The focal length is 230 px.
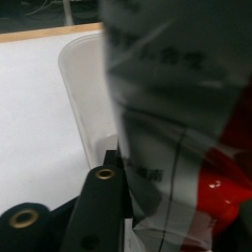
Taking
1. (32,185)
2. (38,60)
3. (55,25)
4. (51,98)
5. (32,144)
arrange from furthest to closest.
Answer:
(55,25) > (38,60) > (51,98) > (32,144) > (32,185)

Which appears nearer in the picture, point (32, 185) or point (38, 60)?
point (32, 185)

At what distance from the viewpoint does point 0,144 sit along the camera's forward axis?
0.198 m

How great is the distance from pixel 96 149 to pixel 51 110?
0.210 ft

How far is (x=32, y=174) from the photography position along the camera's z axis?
18.2 centimetres

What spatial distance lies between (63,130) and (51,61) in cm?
10.6

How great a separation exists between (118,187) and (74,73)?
78mm

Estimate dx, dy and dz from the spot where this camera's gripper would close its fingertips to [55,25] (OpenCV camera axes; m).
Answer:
(-0.503, -0.702, 1.476)

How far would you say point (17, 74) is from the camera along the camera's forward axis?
0.254m

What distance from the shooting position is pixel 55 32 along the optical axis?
1.089 ft

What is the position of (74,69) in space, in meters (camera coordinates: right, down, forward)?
(-0.028, -0.031, 0.125)

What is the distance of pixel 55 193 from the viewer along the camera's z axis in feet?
0.568

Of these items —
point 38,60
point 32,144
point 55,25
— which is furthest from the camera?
point 55,25

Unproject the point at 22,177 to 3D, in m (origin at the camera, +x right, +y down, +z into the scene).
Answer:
(-0.081, 0.040, 0.181)

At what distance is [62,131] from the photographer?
0.209 meters

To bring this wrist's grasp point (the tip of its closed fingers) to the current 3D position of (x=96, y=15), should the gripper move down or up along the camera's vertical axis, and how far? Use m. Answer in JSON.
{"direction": "up", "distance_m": 0.836}

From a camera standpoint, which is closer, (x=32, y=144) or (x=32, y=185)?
(x=32, y=185)

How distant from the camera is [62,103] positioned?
23.0 centimetres

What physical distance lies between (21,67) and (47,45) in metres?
0.050

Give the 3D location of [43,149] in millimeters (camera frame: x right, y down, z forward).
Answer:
(-70, 20, 196)

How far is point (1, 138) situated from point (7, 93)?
57mm

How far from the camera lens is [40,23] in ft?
5.244

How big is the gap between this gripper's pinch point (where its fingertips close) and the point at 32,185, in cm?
11.2

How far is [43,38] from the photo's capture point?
30.1 cm
